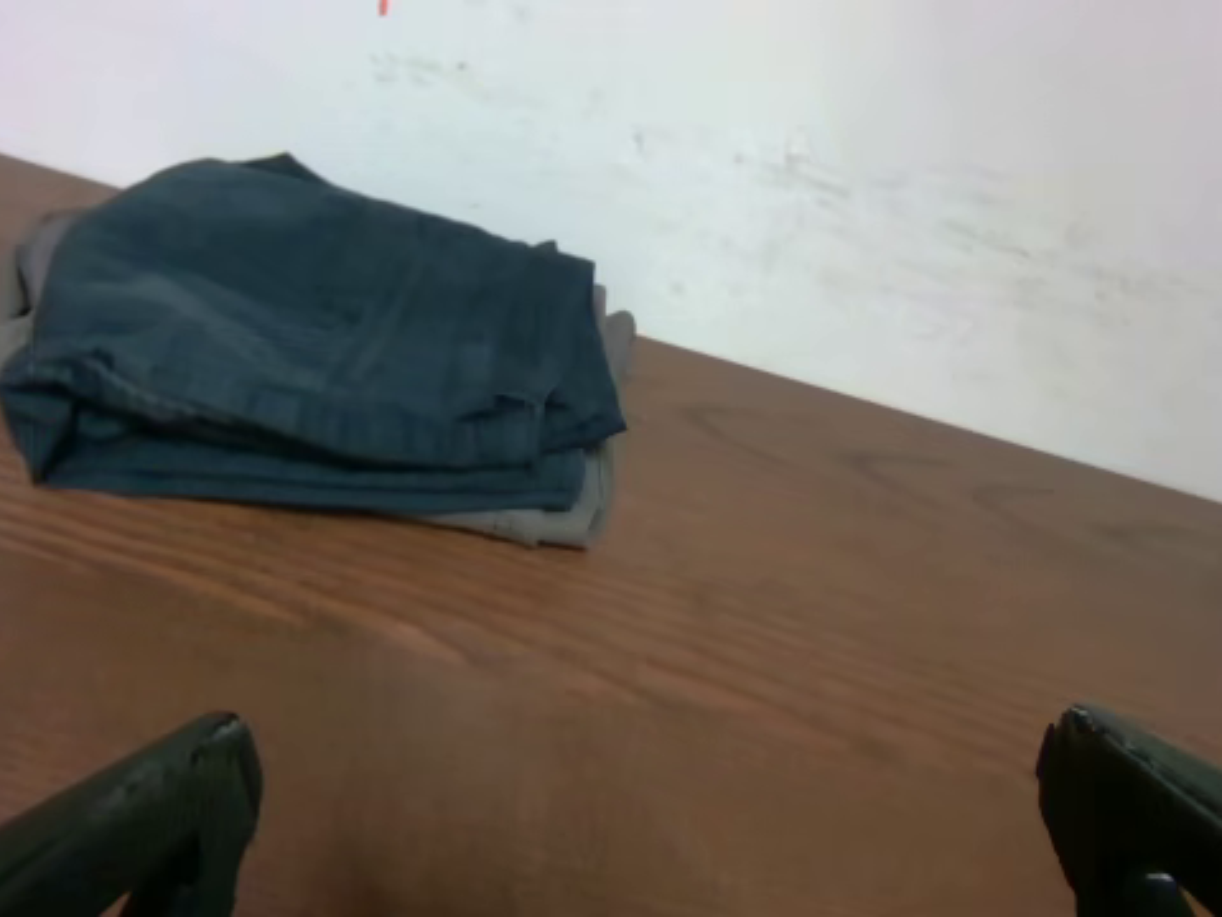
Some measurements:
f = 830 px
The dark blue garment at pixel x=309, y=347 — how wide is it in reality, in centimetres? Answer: 25.6 cm.
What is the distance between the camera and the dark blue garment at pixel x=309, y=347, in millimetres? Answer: 383 mm.
